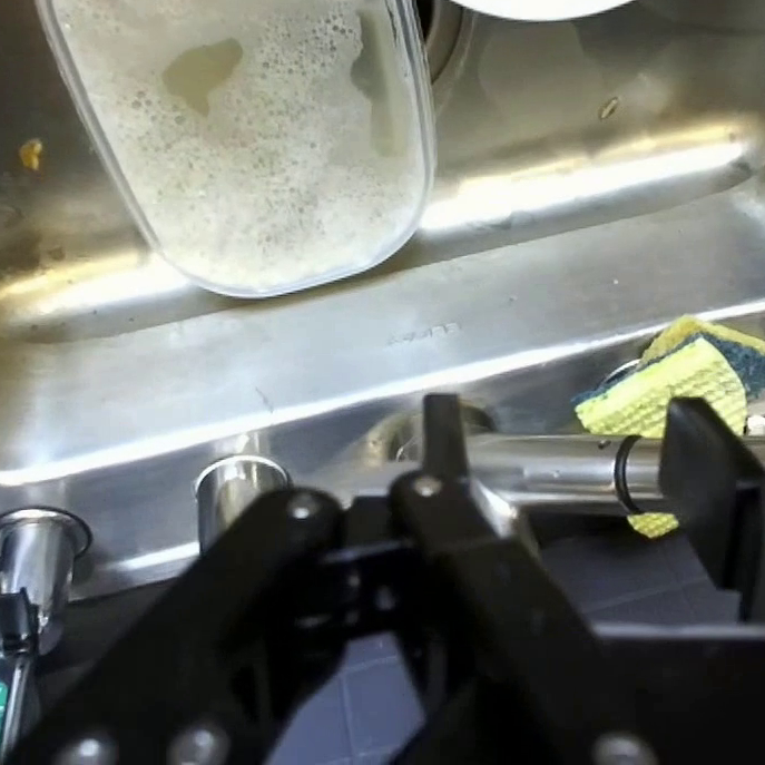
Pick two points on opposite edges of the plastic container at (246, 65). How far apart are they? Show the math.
Actual size: about 15.8 cm
Opposite edges: (89, 130), (433, 130)
Size in the image = 433 - 89 = 344 px
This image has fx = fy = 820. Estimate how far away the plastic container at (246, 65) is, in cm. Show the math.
Distance = focal length * actual size / size in the image = 820 * 15.8 / 344 = 37.7 cm
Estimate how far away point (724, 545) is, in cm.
13.8
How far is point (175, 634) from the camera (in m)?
0.092
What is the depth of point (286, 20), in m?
0.352
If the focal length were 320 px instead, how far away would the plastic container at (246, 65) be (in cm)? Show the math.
Distance = focal length * actual size / size in the image = 320 * 15.8 / 344 = 14.7 cm
